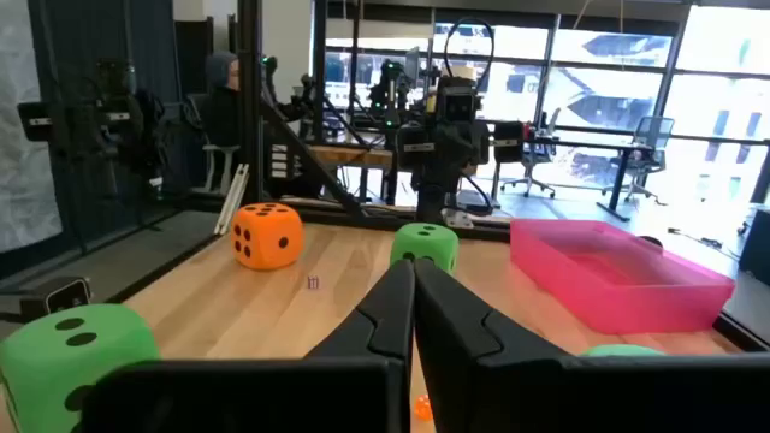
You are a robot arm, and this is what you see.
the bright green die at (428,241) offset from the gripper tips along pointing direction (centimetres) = 37.1
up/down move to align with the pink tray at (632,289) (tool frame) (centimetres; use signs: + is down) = 18.1
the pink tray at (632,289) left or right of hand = right
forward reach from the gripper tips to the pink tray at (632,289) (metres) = 0.289
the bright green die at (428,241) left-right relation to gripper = right
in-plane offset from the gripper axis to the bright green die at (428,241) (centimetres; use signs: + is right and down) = 5.0, 15.8
